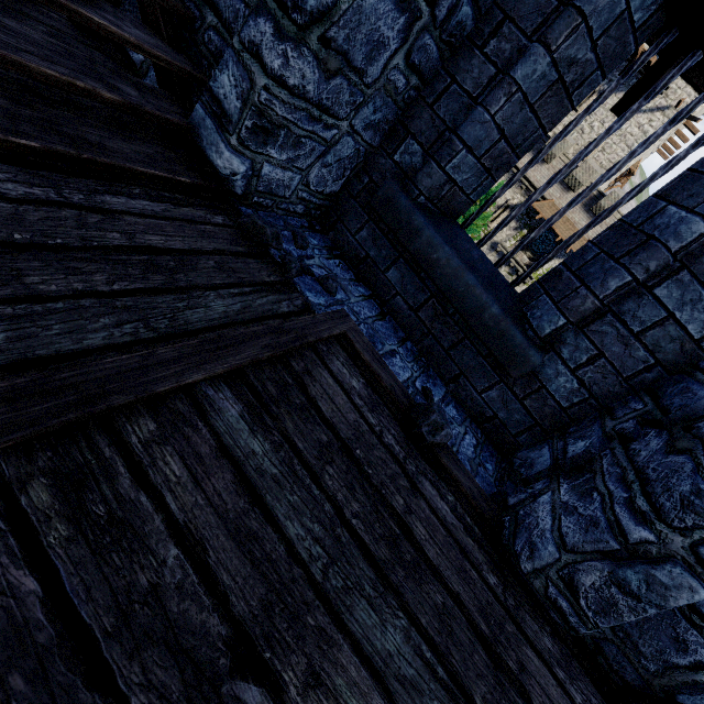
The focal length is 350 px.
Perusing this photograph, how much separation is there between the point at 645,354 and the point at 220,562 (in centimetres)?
288

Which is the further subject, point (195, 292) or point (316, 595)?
point (195, 292)

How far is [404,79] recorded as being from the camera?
2.54 metres

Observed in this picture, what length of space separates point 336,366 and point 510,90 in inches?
89.8

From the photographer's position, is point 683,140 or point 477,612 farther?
point 683,140

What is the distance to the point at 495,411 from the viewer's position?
119 inches

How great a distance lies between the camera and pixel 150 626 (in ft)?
2.87

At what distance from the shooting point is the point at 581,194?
8.97 feet

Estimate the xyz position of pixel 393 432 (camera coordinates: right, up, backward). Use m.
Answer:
(0.24, -0.48, -2.08)

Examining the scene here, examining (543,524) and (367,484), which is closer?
(367,484)

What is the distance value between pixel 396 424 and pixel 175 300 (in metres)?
1.40

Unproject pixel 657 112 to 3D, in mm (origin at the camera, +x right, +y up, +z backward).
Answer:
(24566, 19254, -28328)

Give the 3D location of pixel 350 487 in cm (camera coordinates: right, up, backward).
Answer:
(-1, -62, -160)

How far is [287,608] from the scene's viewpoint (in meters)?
1.12

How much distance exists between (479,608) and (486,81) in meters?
3.33

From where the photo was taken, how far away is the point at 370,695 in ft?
3.70

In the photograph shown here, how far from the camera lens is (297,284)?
8.17 ft

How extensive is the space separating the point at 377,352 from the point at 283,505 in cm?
137

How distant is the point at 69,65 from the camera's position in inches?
70.1

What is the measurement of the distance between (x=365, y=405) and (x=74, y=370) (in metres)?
1.38

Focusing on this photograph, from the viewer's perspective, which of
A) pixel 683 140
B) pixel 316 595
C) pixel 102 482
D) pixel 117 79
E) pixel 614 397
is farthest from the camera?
pixel 683 140

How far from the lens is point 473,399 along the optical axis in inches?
122

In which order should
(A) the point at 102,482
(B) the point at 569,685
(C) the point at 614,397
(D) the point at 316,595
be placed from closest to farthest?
(A) the point at 102,482 < (D) the point at 316,595 < (B) the point at 569,685 < (C) the point at 614,397
